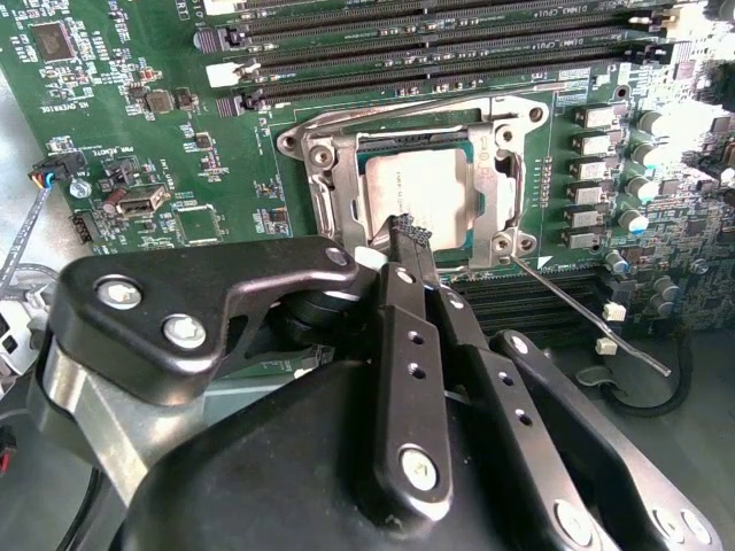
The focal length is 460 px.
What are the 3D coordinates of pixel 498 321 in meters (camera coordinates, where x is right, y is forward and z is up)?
(0.064, 0.221, -0.024)

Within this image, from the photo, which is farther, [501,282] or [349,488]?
[501,282]

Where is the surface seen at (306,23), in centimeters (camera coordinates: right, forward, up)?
(-2.0, 14.9, 8.3)

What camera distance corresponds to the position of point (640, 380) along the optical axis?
213mm

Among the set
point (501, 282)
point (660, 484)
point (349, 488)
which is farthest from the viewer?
point (501, 282)

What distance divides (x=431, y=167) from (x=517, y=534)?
0.132 meters

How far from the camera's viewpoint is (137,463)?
0.063m

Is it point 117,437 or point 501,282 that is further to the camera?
point 501,282

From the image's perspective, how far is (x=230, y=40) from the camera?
0.468 feet

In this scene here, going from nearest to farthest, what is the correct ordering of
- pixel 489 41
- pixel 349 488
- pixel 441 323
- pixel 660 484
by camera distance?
pixel 349 488 → pixel 660 484 → pixel 441 323 → pixel 489 41

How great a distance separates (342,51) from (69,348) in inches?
5.07

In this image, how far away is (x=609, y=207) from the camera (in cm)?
19.1

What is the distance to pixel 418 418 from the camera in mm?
72

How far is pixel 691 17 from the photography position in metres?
0.140

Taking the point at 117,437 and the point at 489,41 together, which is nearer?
the point at 117,437

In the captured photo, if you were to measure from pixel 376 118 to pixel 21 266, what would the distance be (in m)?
0.178

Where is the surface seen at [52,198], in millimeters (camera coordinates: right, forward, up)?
(-139, 199, 33)

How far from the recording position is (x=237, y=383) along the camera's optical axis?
23.9 centimetres

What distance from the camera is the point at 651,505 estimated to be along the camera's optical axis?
0.262ft

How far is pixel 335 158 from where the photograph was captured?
0.173 metres

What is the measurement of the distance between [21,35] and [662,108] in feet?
0.761

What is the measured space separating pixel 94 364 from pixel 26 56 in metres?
0.148

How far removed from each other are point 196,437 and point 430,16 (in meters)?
0.146
